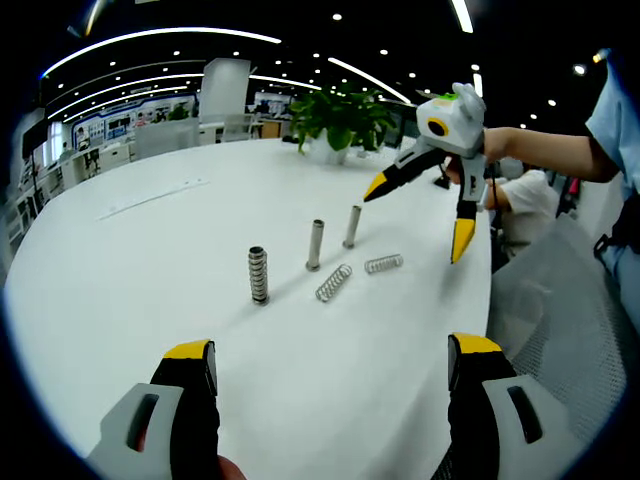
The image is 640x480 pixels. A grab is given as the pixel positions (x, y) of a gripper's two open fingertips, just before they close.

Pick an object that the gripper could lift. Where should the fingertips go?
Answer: [[382, 255], [401, 273]]

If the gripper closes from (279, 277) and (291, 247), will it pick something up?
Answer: No

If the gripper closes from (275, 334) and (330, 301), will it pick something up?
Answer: No

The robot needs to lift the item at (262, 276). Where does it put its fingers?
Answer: [[245, 295], [271, 264]]

